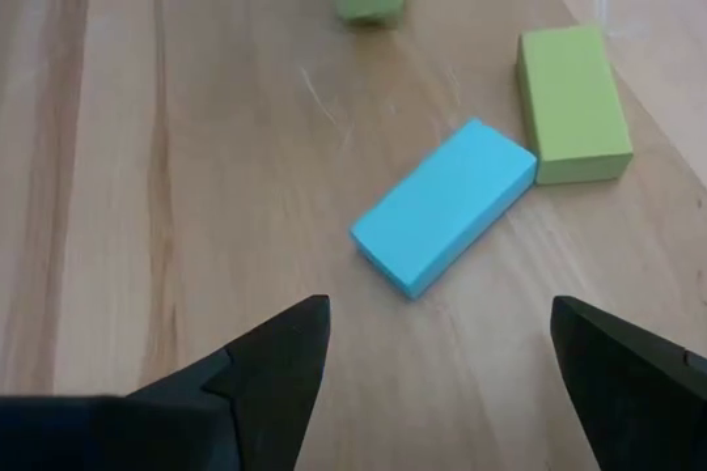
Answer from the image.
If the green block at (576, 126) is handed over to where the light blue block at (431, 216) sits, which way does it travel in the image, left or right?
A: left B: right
A: left
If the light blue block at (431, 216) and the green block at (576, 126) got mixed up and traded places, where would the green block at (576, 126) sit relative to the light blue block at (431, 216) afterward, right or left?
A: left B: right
A: left
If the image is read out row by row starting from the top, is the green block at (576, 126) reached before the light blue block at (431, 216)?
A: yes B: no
A: yes
